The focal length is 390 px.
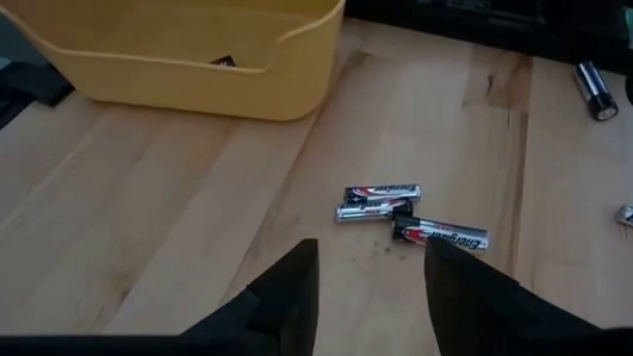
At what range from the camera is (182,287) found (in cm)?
19.9

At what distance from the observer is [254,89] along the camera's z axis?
0.237 meters

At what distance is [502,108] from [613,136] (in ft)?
0.241

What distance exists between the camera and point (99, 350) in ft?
0.120

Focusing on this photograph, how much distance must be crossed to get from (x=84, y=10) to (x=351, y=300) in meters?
0.280

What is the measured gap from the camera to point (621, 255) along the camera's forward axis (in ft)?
0.672

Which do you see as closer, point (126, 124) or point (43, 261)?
point (43, 261)

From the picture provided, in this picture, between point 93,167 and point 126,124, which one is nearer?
point 93,167

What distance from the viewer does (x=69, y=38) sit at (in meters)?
0.279

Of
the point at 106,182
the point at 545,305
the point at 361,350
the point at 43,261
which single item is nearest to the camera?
the point at 545,305

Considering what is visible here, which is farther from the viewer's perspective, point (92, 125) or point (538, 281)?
point (92, 125)

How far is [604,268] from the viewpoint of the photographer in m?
0.201

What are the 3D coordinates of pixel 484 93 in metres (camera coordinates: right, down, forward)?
(0.123, -0.062, 0.283)

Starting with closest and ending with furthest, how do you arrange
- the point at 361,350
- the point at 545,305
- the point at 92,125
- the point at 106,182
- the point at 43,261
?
the point at 545,305 < the point at 361,350 < the point at 43,261 < the point at 106,182 < the point at 92,125

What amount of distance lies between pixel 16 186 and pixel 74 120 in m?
0.057

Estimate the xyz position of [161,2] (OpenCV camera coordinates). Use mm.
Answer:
(-131, -148, 335)

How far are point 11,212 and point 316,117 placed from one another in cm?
19.2

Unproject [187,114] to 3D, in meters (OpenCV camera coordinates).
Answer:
(-0.089, -0.044, 0.273)

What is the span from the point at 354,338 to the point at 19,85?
0.289 meters

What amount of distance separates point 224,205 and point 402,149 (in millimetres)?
117

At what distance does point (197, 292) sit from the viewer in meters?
0.197

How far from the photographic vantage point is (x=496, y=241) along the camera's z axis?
212 millimetres

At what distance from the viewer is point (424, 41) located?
1.056ft
